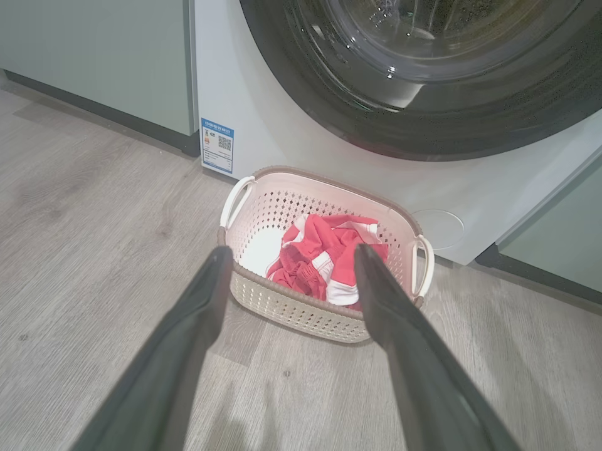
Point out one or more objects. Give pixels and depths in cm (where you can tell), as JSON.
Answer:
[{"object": "washing machine door", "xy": [453, 131], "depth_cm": 42.2}, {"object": "white washing machine", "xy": [278, 125], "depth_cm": 55.2}, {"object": "blue label sticker", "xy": [217, 145], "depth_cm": 63.5}, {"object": "garment", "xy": [318, 254]}, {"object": "round service cap", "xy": [439, 227], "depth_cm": 59.8}]

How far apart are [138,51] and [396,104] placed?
0.462 meters

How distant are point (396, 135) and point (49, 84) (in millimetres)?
760

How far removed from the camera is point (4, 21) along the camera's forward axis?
59.5 centimetres

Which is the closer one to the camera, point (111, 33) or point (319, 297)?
point (319, 297)

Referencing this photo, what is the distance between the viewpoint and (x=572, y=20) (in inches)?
12.53

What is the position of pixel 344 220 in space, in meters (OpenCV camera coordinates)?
(0.081, -0.009, 0.571)

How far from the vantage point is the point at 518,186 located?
48.8 centimetres

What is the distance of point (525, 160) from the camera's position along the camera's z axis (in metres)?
0.456

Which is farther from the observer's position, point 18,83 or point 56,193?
point 18,83

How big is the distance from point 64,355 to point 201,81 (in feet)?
1.585

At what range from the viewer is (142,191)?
65.2cm

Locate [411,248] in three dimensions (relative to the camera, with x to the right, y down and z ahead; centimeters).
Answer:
(18.3, 3.9, 50.6)

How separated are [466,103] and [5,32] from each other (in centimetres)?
88.9

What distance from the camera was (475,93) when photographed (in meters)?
0.395

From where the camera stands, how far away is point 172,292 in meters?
0.519

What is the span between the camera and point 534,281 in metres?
0.700
